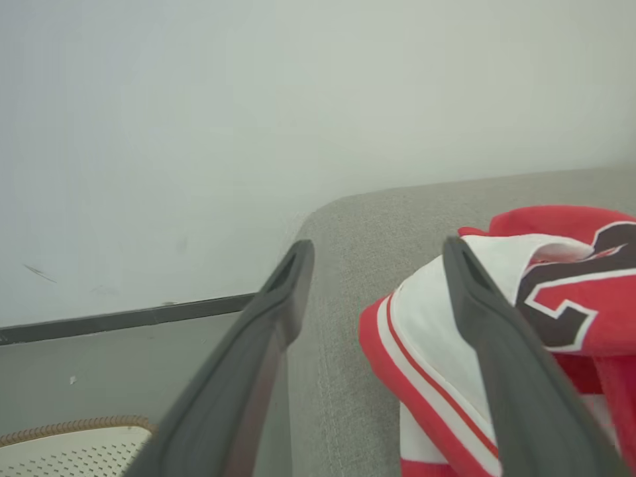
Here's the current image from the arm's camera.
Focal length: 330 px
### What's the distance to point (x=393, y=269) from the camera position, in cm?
The depth is 28.3cm.

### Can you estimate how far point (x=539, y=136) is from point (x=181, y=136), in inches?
Around 22.4in, point to point.

